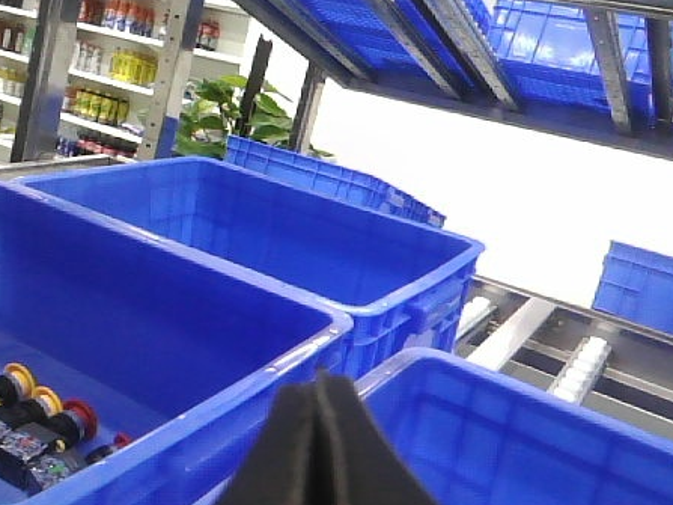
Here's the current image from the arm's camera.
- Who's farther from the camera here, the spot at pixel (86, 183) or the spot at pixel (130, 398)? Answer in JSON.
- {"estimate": "spot at pixel (86, 183)"}
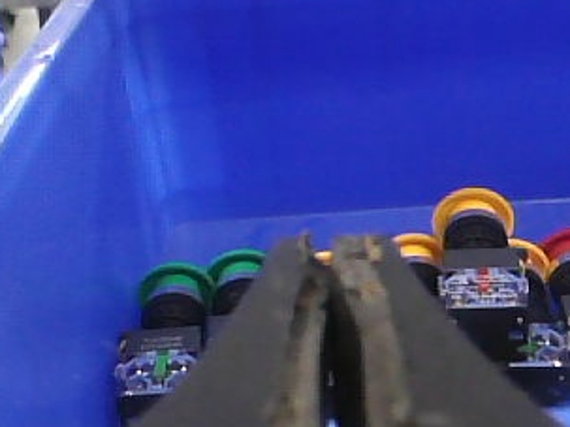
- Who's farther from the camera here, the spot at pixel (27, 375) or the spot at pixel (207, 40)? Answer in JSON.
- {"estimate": "spot at pixel (207, 40)"}
